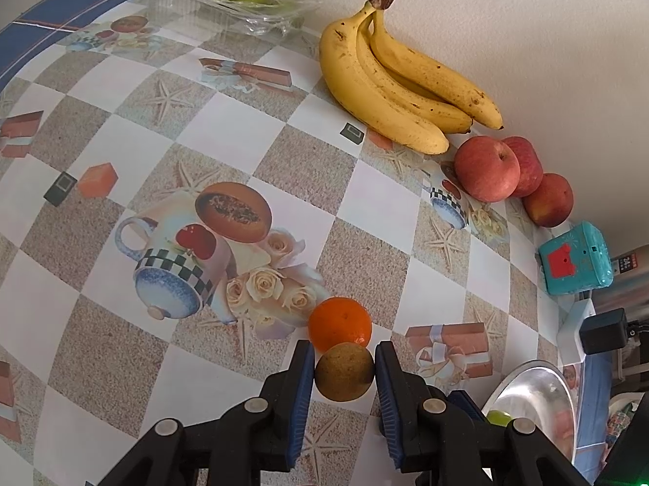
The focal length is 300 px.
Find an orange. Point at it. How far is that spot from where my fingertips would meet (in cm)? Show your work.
Where the fingertips would meet: pixel (340, 347), depth ≈ 13.1 cm
Orange: pixel (339, 319), depth ≈ 16.0 cm
Forward = object depth − fingertip depth = 16.0 − 13.1 = 2.9 cm
Right of the fingertips ≈ 0.0 cm
Down from the fingertips ≈ -0.8 cm
Distance = √(forward² + right² + down²) = √(2.9² + 0.0² + (-0.8)²) = 3.0 cm
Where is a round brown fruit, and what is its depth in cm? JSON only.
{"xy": [345, 369], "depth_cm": 11.1}
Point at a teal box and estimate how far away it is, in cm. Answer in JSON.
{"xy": [575, 259], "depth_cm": 27.9}
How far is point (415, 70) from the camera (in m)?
0.25
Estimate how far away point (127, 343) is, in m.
0.13
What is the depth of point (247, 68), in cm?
22.4
